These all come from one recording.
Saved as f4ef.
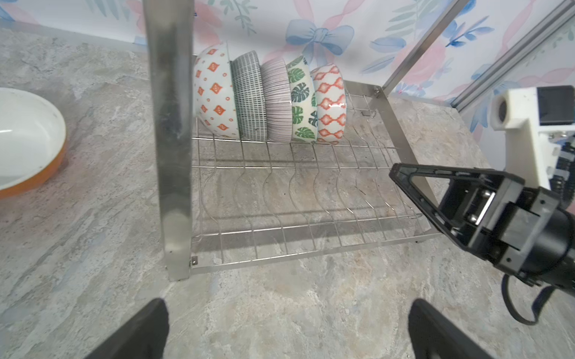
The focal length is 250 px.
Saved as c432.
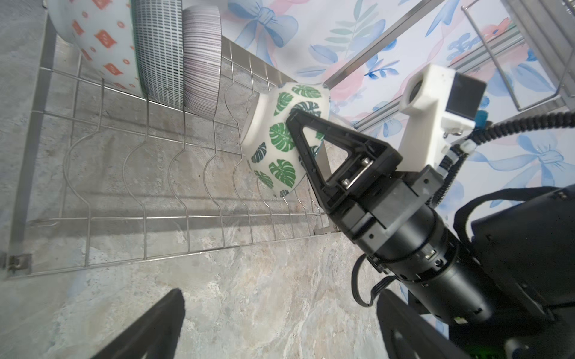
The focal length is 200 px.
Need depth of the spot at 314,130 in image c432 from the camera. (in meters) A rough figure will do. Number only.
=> 0.17
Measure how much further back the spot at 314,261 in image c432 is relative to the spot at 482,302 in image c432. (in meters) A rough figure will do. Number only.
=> 0.24
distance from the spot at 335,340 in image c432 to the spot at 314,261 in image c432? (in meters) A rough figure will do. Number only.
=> 0.13
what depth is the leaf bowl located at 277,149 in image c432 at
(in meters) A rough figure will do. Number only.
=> 0.18
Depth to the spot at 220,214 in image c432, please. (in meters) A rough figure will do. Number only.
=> 0.28
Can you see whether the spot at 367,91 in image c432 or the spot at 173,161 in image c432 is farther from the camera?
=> spot at 367,91 in image c432
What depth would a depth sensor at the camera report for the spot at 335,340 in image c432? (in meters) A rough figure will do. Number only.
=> 0.36
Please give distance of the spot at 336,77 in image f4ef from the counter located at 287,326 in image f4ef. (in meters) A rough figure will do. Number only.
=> 0.30
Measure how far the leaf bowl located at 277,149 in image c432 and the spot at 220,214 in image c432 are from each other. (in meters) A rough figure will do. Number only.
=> 0.15
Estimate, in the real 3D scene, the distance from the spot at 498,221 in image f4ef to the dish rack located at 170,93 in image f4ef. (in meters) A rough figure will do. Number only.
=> 0.25
